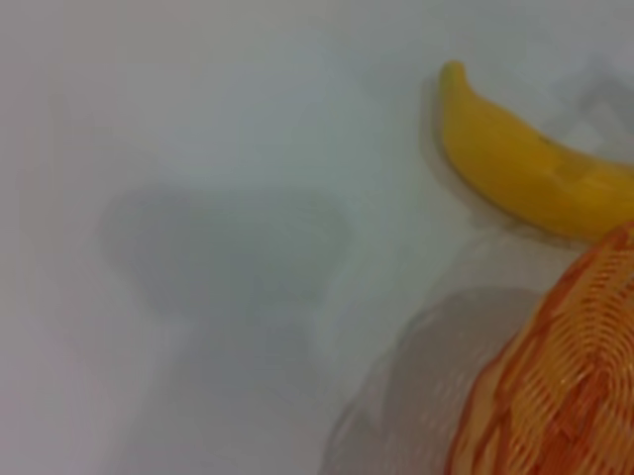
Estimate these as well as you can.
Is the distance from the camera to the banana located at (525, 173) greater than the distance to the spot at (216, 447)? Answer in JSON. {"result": true}
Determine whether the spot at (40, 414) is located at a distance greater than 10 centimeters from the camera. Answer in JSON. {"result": true}
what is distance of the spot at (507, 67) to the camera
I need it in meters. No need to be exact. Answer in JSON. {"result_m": 0.37}
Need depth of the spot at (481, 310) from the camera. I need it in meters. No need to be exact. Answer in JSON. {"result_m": 0.28}
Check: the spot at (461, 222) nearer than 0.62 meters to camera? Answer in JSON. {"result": true}
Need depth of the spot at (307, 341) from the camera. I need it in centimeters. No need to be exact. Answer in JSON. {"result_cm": 25}
